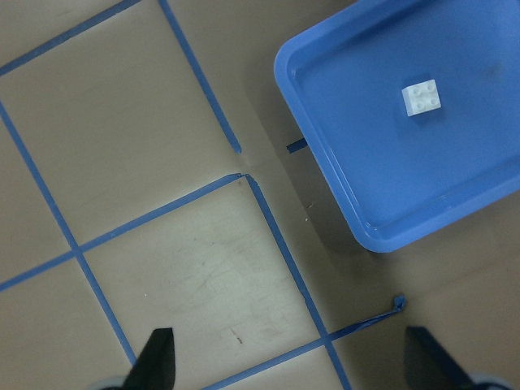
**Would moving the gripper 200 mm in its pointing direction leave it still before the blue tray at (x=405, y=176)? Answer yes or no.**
yes

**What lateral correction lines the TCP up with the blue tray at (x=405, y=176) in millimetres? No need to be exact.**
right: 159 mm

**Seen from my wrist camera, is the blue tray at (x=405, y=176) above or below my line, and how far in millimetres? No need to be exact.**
up: 47 mm

